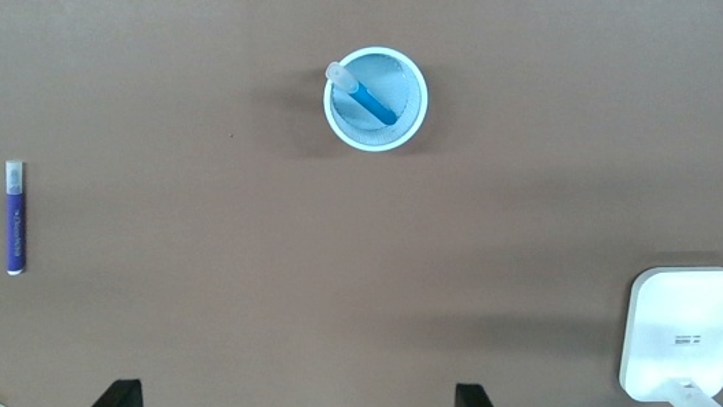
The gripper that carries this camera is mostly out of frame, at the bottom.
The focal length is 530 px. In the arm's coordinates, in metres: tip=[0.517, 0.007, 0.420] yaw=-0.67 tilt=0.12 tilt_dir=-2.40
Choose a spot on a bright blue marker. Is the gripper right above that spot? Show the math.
Bright blue marker: pixel (370, 96)
Going straight down, the gripper lands at: (332, 167)
Offset right in the picture ≈ 0.039 m
Offset up in the picture ≈ 0.077 m
Picture right, in the arm's axes = (cos(yaw), sin(yaw)) = (cos(-0.67), sin(-0.67)) = (0.784, -0.621)
Picture up, in the arm's axes = (-sin(yaw), cos(yaw)) = (0.621, 0.784)
Move = offset right × picture right + offset up × picture up = 0.039 × (0.784, -0.621) + 0.077 × (0.621, 0.784) = (0.078, 0.036) m
Goal = tip + move = (0.517, 0.007) + (0.078, 0.036) = (0.595, 0.043) m
Length of the move = √(0.078² + 0.036²) = 0.086 m
Lined up (within 0.02 m)? 0.086 ≥ 0.02, so no
